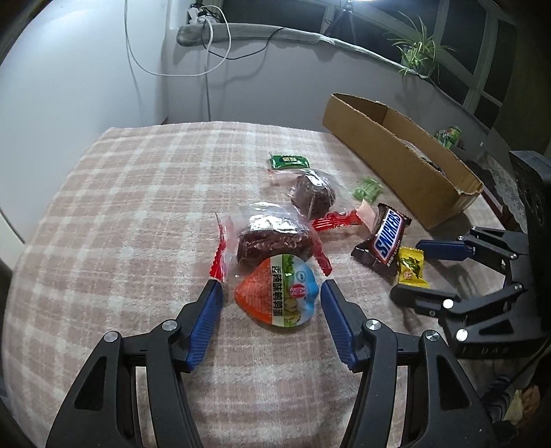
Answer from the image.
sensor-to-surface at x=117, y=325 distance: 3.8 inches
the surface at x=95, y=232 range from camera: 5.3 inches
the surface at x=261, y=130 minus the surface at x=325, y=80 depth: -10.4 inches
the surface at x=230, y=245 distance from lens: 5.0 inches
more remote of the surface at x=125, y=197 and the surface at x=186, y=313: the surface at x=125, y=197
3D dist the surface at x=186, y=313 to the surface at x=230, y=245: 2.1 inches
